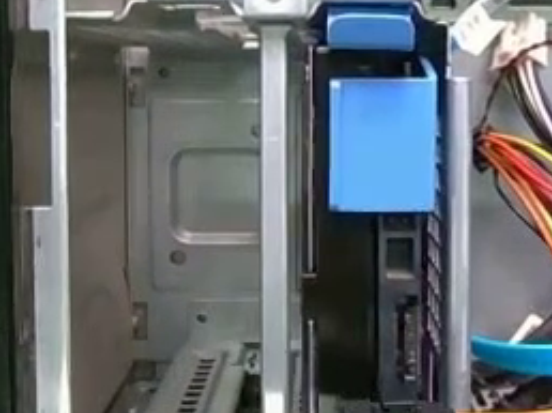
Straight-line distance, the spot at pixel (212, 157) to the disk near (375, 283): 16 centimeters.
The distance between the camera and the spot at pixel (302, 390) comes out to 18 centimeters.
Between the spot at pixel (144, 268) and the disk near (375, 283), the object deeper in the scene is the spot at pixel (144, 268).
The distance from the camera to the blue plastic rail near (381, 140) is 16 centimeters.
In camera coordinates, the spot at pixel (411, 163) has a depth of 16 centimeters.
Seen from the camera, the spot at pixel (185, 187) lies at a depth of 32 centimeters.
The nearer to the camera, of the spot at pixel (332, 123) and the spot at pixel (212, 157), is the spot at pixel (332, 123).
